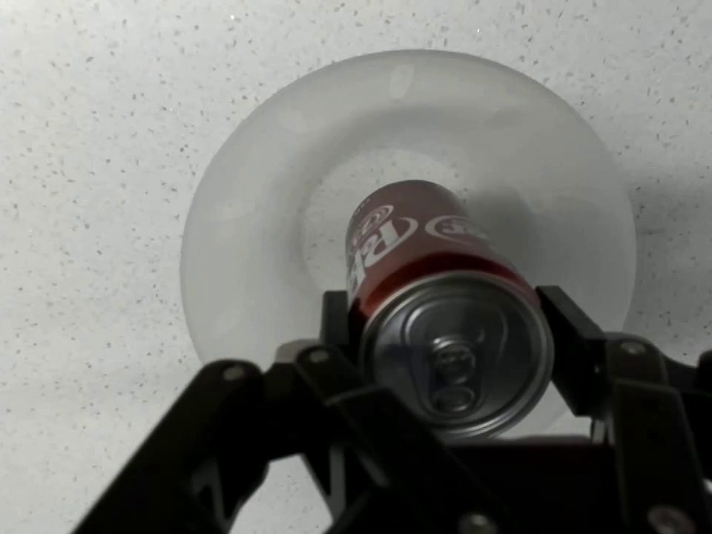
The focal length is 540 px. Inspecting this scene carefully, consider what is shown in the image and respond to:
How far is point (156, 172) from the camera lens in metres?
0.30

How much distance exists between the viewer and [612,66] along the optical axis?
11.60 inches

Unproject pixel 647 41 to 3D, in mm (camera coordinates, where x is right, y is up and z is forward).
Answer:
(155, 120, 291)

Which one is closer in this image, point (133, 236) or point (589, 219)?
point (589, 219)

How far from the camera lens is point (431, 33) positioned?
286 mm

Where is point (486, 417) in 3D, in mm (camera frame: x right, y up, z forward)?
(37, -42, 155)

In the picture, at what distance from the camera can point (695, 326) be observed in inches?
13.66

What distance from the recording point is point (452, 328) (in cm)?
14.5

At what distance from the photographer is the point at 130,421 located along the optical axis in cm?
35.6

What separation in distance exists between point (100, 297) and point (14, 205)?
7.1 cm

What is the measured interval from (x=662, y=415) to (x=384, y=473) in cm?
4.9

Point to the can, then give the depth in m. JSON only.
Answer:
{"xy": [413, 237], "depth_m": 0.162}

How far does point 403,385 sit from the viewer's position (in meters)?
0.15

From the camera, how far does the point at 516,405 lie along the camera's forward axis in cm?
15.3

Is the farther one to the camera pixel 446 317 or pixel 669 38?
pixel 669 38

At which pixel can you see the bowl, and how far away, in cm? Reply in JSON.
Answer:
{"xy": [250, 192], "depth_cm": 23.8}

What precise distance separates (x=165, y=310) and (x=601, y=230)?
24.7 centimetres

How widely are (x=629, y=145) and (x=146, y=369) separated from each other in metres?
0.32
